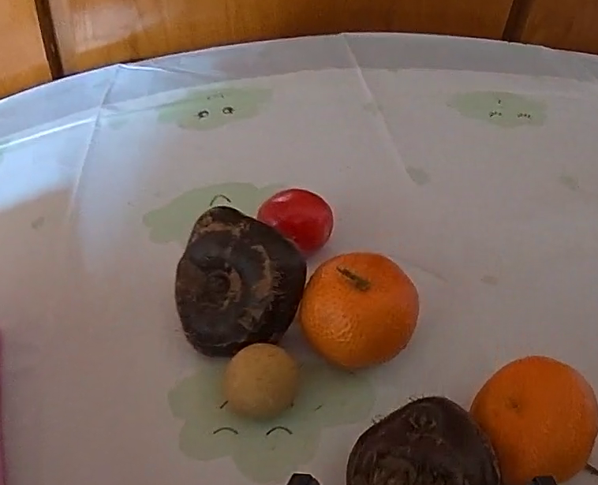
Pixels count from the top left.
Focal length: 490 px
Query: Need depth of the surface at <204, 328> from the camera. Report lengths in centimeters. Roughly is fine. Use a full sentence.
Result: The surface at <204, 328> is at a depth of 16 cm.
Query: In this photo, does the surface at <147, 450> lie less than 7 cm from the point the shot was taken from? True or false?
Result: False.
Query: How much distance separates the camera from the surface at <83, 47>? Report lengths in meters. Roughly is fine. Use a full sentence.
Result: The surface at <83, 47> has a depth from the camera of 0.35 m.
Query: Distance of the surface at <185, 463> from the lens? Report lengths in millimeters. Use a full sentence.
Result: In camera coordinates, the surface at <185, 463> has a depth of 144 mm.
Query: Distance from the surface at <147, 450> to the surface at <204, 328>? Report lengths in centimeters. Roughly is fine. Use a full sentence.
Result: The Euclidean distance from the surface at <204, 328> to the surface at <147, 450> measures 5 cm.
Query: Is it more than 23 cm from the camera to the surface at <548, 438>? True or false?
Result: False.
